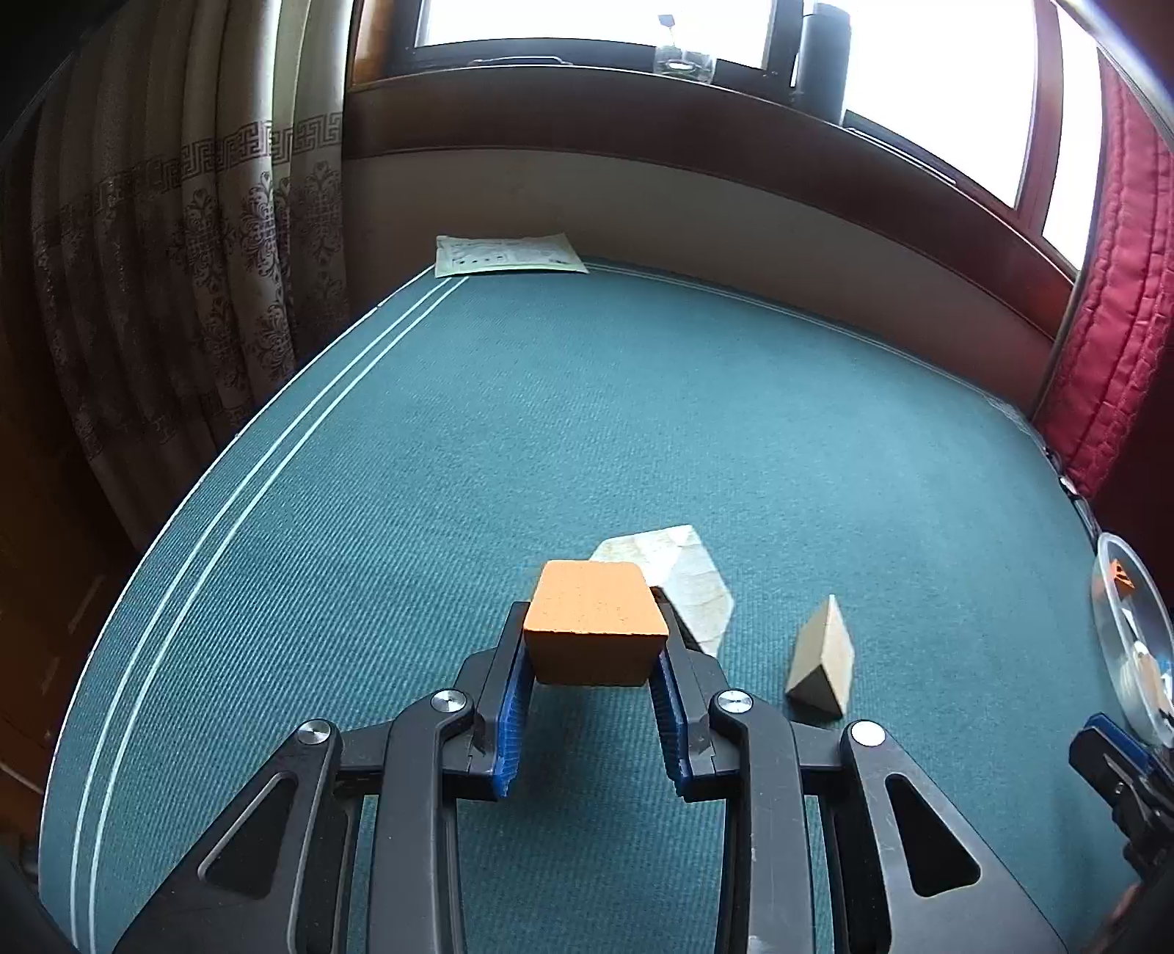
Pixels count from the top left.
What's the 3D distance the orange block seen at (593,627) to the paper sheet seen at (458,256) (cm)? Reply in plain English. Measured in 3D, the distance from the orange block seen at (593,627) to the paper sheet seen at (458,256) is 41.8 cm.
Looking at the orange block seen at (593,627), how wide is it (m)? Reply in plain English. The width of the orange block seen at (593,627) is 0.030 m.
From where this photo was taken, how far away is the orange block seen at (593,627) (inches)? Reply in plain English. The orange block seen at (593,627) has a depth from the camera of 3.6 in.
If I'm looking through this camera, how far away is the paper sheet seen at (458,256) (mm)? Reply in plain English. The estimated depth of the paper sheet seen at (458,256) from the camera is 388 mm.
